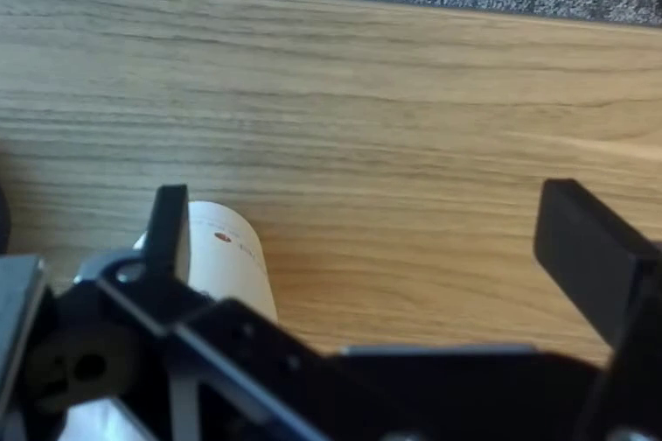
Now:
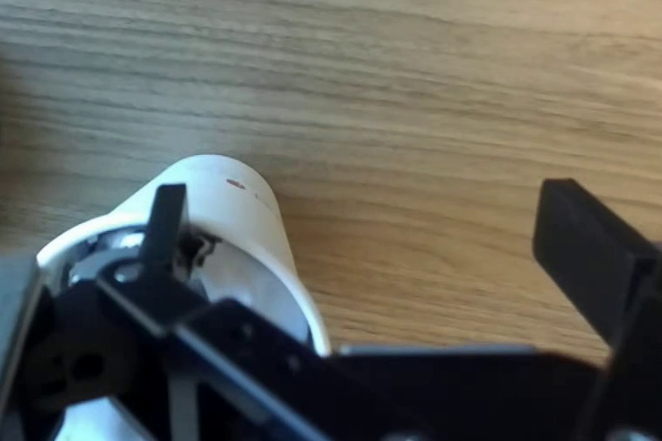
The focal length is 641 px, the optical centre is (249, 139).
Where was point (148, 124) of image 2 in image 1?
[141, 202]
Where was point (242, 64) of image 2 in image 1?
[219, 146]
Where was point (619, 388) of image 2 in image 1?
on the gripper
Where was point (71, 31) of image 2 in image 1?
[67, 126]
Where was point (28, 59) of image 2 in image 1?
[31, 152]
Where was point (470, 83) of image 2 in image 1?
[416, 151]
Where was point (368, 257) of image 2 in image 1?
[341, 301]
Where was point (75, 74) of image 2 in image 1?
[73, 163]
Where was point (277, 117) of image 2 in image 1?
[253, 189]
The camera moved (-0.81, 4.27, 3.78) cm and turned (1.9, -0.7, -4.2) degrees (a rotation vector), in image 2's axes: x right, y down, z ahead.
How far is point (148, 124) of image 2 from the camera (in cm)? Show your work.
Match in image 1: (141, 202)
Lens distortion: small
Without the rotation = (141, 202) rotated by (-1.9, 0.7, 4.2) degrees = (144, 216)
Parallax in y = 216 - 124 = 92 px
Pixels from centre = 216 - 139 = 77 px
Depth = (focal length · move down - pixels from centre · move ahead) / parallax = (641 · 4.27 - 77 · 3.78) / 92 = (2737.07 - 291.06) / 92 = 2446.01 / 92 = 26.6 cm
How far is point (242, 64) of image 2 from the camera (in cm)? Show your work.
Match in image 1: (219, 146)
Lens distortion: small
Without the rotation = (219, 146) rotated by (-1.9, 0.7, 4.2) degrees = (226, 165)
Parallax in y = 165 - 64 = 101 px
Pixels from centre = 165 - 139 = 26 px
Depth = (focal length · move down - pixels from centre · move ahead) / parallax = (641 · 4.27 - 26 · 3.78) / 101 = (2737.07 - 98.28) / 101 = 2638.79 / 101 = 26.1 cm
